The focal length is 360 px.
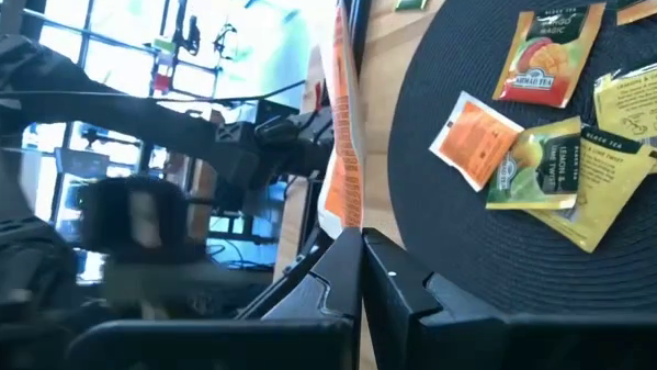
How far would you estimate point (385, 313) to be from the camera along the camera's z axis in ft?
0.259

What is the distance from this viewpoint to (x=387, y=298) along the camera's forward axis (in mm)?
76

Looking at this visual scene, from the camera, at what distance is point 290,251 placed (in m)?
0.628

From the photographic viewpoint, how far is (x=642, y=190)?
218 millimetres

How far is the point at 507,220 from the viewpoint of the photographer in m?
0.291

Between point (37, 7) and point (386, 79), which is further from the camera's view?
point (37, 7)

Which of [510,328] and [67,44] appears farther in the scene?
[67,44]

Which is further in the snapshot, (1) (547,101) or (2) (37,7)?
(2) (37,7)

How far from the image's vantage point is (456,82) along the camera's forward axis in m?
0.360

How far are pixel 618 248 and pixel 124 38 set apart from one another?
4808 mm

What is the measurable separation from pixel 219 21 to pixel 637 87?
15.435 feet

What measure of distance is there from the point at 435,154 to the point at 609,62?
0.159m

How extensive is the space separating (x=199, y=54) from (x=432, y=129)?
175.62 inches

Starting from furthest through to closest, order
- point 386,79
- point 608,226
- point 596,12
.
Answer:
point 386,79 → point 596,12 → point 608,226

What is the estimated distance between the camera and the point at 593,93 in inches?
9.83

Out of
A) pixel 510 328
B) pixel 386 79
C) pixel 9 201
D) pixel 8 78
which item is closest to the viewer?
pixel 510 328

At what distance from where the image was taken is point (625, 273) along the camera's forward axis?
0.219 metres

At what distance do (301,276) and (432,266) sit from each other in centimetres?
20.5

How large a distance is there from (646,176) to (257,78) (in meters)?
3.793

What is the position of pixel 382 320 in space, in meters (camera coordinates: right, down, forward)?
(0.012, 0.031, 0.082)

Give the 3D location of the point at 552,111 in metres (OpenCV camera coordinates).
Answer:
(0.174, -0.057, 0.273)

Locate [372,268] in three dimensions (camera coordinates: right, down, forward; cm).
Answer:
(1.1, 2.0, 8.8)

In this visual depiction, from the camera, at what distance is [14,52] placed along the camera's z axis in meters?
0.365
